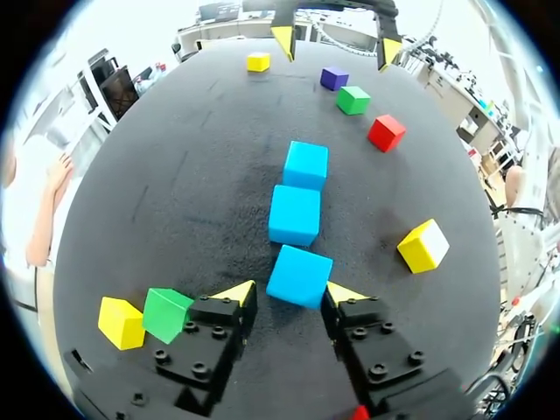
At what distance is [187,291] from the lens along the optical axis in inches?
4.44

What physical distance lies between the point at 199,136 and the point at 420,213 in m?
0.253

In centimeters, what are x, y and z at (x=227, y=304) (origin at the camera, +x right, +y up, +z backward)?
(-2.9, -4.2, -7.6)

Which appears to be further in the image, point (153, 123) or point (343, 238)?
point (153, 123)

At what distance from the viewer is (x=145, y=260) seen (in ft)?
0.384

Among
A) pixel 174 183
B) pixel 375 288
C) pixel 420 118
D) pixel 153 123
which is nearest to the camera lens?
pixel 375 288

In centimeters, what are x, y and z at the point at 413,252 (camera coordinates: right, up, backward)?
(10.0, -3.1, -12.1)

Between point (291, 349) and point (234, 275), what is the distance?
6.8 centimetres

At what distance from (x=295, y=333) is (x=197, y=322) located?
2.81 inches

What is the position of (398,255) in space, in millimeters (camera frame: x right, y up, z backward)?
(95, -35, -136)

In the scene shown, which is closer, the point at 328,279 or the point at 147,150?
the point at 328,279

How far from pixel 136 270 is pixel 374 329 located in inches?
6.88

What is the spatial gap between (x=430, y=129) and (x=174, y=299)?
1.358 feet

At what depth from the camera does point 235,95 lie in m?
0.213

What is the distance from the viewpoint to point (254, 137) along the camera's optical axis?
177mm

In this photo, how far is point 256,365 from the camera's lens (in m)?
0.095

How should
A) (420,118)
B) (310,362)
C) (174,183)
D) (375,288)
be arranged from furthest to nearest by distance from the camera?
(420,118) > (174,183) > (375,288) > (310,362)

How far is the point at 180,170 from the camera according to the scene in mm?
155

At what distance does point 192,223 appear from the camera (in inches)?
5.30

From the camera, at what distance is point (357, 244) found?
138 millimetres

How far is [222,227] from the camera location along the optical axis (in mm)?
136

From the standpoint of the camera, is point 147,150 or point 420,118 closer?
point 147,150

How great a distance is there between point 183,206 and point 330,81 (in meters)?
0.265
